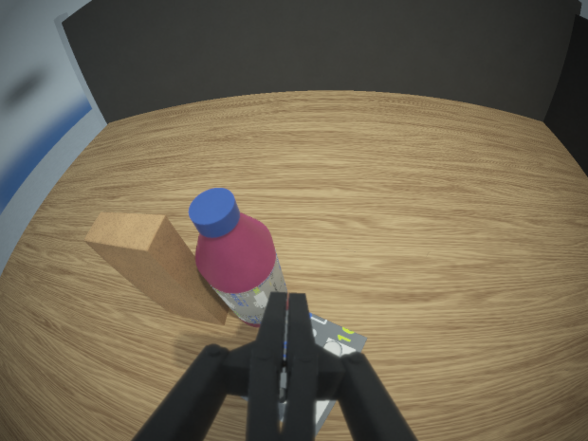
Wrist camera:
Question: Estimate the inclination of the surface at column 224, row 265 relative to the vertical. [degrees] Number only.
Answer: 30

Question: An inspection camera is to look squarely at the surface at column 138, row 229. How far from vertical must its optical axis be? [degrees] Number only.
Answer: 0

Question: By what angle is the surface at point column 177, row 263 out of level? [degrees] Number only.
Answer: 90

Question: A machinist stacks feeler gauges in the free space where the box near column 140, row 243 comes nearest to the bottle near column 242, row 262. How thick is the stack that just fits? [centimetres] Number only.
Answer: 0.4

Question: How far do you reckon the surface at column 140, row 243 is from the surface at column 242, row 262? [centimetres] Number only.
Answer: 6.7

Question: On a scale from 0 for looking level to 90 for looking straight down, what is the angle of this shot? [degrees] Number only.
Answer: 50

